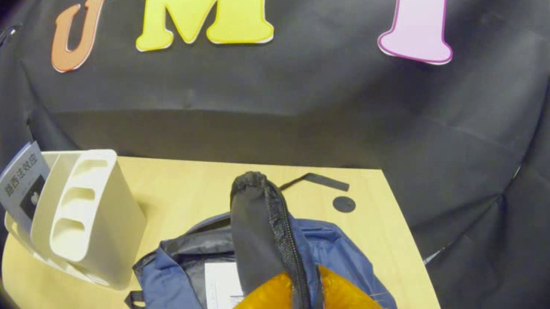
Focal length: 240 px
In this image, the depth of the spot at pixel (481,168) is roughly 20.4 inches.
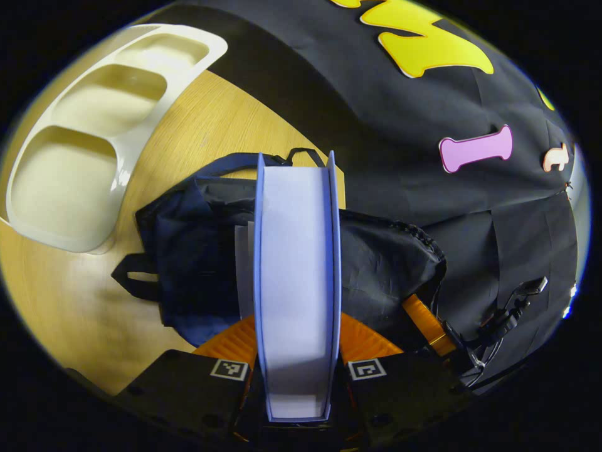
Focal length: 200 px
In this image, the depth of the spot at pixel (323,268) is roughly 3.8 inches.
